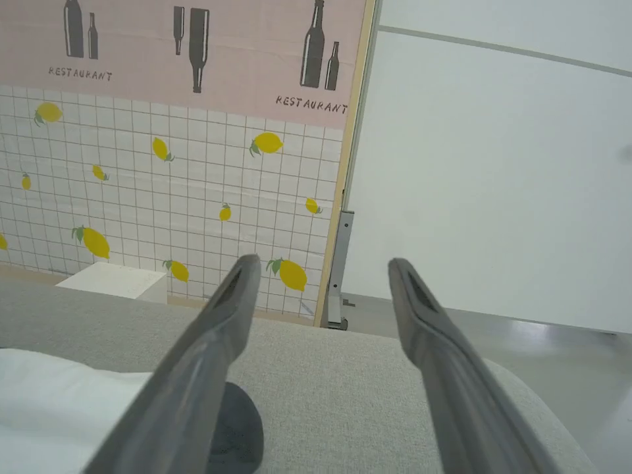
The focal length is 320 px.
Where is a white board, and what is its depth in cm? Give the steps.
Pixel: (542, 172)
Edges: (519, 318), (560, 63)
Apparent span = sqrt((560 - 519)**2 + (318 - 63)**2) = 258 px
Physical span ~ 84.4 cm
Distance = focal length * physical span / apparent span = 320 * 84.4 / 258 = 104.7 cm
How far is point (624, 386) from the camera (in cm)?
105.2
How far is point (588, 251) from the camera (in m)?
1.074
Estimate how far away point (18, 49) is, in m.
0.816
